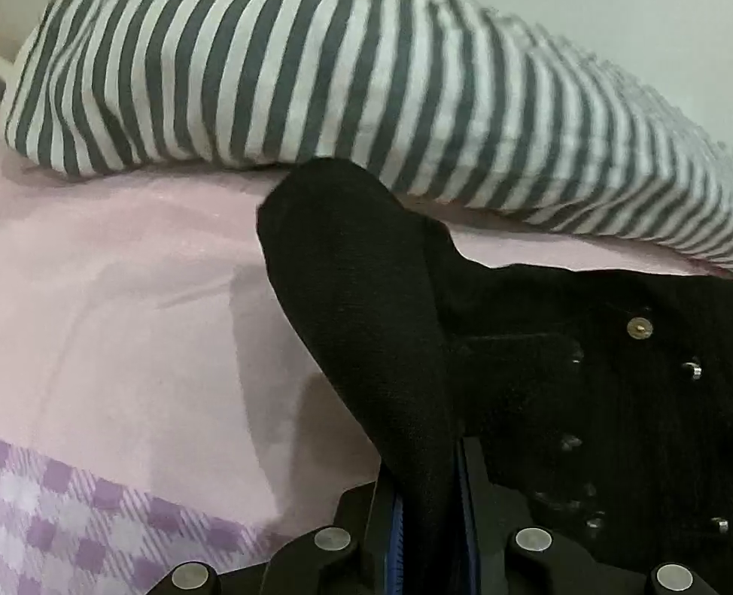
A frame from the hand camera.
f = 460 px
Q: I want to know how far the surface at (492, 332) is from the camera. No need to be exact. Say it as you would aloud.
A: six inches
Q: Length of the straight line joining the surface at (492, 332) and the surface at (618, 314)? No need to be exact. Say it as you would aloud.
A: two inches
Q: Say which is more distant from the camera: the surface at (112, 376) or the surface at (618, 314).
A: the surface at (112, 376)
